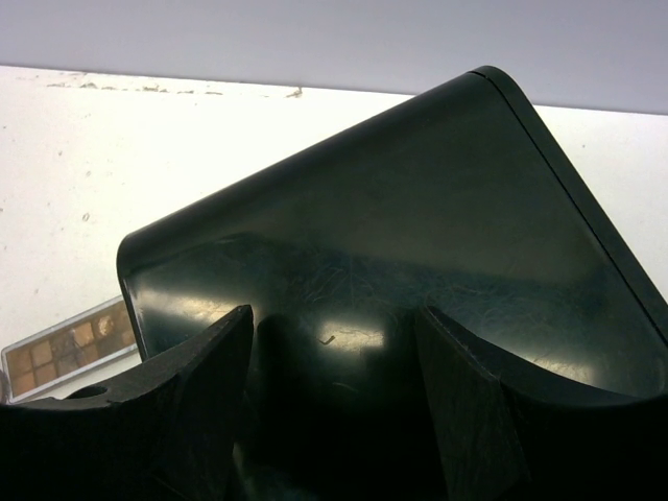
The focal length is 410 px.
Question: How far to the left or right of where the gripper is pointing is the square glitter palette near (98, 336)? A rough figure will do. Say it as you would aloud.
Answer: left by eight inches

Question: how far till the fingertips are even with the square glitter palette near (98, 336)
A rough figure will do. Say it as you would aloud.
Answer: four inches

